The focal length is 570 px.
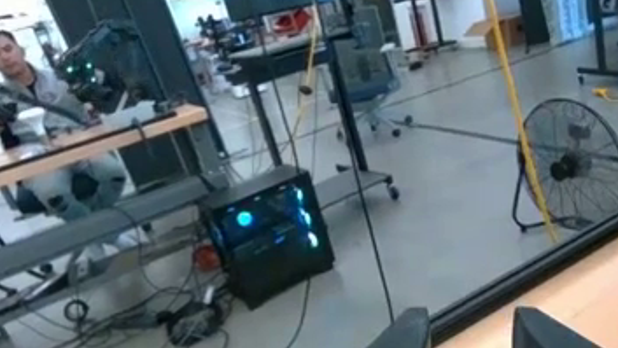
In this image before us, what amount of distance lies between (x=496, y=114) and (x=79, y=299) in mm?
3378

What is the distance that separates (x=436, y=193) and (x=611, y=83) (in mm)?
2372

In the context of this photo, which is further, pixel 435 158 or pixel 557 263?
pixel 435 158

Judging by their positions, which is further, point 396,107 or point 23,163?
point 396,107

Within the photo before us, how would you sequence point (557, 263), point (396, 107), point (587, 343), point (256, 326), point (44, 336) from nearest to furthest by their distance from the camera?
1. point (587, 343)
2. point (557, 263)
3. point (256, 326)
4. point (44, 336)
5. point (396, 107)

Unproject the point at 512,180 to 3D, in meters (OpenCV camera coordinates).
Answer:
(1.199, 0.035, 3.225)

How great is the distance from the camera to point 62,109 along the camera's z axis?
268.6 centimetres

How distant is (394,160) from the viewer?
4.289 meters

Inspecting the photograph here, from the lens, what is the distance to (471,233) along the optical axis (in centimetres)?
273.2

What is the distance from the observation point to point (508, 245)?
8.184 ft

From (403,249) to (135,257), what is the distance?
131.2 centimetres

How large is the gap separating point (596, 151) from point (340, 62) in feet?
5.703

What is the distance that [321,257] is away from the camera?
2.826m

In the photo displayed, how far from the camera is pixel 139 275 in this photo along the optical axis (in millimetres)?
3322

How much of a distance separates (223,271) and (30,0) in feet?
8.218

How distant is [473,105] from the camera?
512.8 centimetres

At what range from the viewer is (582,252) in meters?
0.566

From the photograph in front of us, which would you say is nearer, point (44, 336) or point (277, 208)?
point (277, 208)

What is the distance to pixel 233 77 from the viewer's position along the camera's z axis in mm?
3181

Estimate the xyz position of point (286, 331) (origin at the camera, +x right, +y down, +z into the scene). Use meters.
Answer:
(-0.090, 0.657, 2.375)

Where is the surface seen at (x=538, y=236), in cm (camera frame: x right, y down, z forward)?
(106.0, 28.6, 248.5)

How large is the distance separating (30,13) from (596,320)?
4.455m

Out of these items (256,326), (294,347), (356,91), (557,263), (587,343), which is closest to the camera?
(587,343)
